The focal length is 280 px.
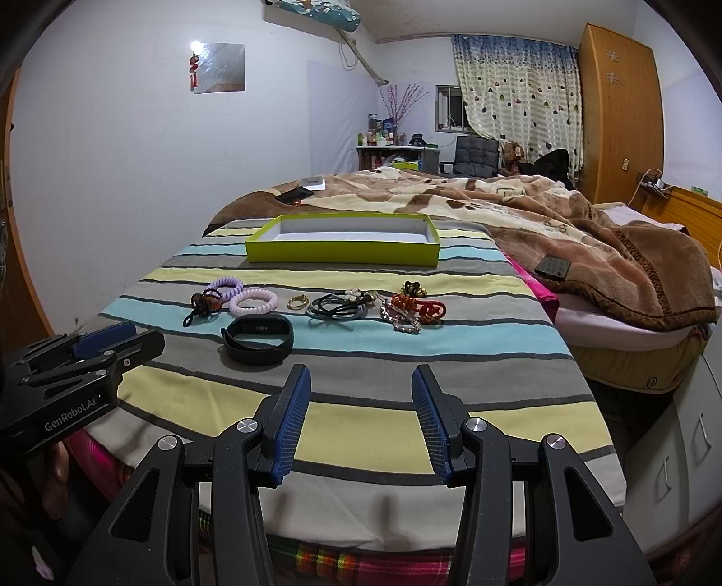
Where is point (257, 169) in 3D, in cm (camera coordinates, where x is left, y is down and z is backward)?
(71.3, -94.3, -170.6)

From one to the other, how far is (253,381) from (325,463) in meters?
0.09

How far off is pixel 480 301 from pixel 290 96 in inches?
86.87

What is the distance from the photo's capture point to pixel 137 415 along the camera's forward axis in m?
0.15

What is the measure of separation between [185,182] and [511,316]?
1743 mm

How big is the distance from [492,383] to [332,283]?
20.7 cm

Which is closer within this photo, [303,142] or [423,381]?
[423,381]

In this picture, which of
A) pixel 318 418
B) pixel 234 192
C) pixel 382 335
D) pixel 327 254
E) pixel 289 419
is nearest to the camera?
pixel 289 419

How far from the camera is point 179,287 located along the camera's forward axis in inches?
13.10

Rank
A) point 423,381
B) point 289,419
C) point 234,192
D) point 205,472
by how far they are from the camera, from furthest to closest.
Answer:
point 234,192, point 423,381, point 289,419, point 205,472

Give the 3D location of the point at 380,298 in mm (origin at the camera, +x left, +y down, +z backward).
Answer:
(-23, -4, -293)

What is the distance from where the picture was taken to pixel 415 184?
4.130ft

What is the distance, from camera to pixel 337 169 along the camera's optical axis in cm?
240.8

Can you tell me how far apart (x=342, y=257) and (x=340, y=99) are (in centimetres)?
252.2

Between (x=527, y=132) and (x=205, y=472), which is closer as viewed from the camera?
(x=205, y=472)

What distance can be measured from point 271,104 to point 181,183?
35.25 inches

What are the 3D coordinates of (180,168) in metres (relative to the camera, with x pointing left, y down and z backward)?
(1.046, -0.788, -1.238)

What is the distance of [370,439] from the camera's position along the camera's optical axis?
15.3 cm

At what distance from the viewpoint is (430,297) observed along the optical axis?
0.29 metres

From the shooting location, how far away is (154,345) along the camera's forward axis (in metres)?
0.15

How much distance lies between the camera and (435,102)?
2.25m

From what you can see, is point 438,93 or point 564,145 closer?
point 564,145

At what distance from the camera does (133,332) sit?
0.17 metres
